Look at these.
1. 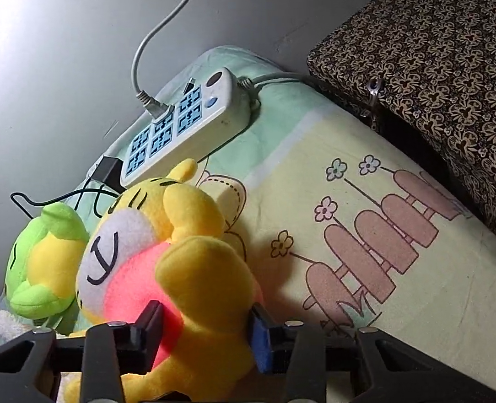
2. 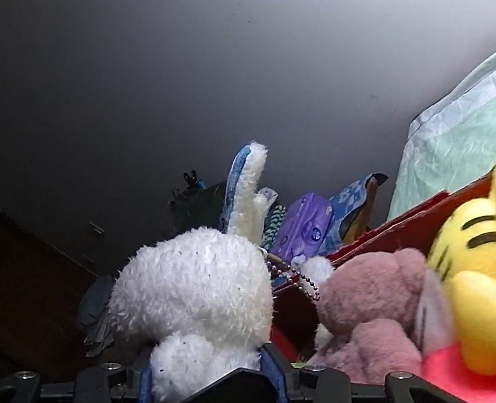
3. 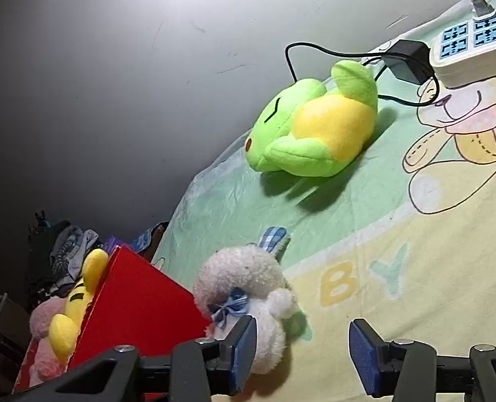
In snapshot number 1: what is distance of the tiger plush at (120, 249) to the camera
Around 8 inches

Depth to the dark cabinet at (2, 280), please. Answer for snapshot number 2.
Around 86 inches

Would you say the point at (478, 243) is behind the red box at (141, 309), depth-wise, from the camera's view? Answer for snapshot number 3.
No

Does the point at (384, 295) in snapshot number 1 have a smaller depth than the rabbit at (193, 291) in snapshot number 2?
No

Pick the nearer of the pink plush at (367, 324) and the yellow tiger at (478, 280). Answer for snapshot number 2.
The yellow tiger

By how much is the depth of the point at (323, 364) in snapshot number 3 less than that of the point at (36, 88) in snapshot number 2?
34 inches

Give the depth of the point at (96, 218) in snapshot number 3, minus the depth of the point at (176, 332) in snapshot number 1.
36 inches

